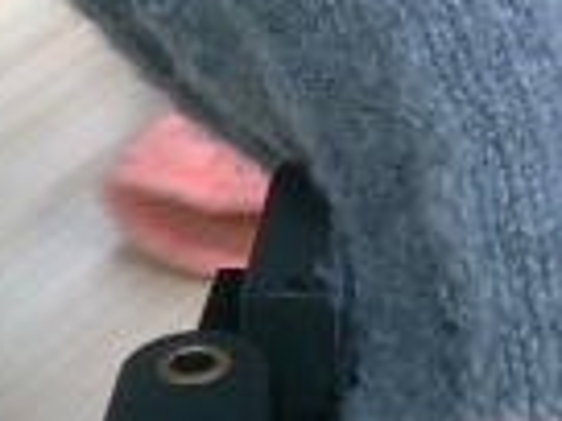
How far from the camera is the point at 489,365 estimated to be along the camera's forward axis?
7.5 cm

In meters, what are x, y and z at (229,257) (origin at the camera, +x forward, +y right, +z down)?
(0.286, -0.015, 0.015)

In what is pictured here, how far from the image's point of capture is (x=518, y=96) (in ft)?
0.26

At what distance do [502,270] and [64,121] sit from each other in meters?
0.26

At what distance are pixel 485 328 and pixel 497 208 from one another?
0.01 m

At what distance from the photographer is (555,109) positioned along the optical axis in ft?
0.26

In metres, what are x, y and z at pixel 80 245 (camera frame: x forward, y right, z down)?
(0.299, -0.064, 0.011)

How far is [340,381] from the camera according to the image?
0.08 m

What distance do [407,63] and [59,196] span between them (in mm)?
242

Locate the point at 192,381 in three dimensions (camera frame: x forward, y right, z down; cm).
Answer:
(7.1, -0.7, 1.3)

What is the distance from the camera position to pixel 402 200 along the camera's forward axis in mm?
80

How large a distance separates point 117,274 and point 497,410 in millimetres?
233

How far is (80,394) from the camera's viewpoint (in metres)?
0.28

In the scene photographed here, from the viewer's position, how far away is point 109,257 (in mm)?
298

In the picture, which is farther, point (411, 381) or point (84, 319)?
point (84, 319)

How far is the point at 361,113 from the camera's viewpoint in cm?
8.2

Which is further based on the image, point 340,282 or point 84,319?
point 84,319

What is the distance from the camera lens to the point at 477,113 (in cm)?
7.8
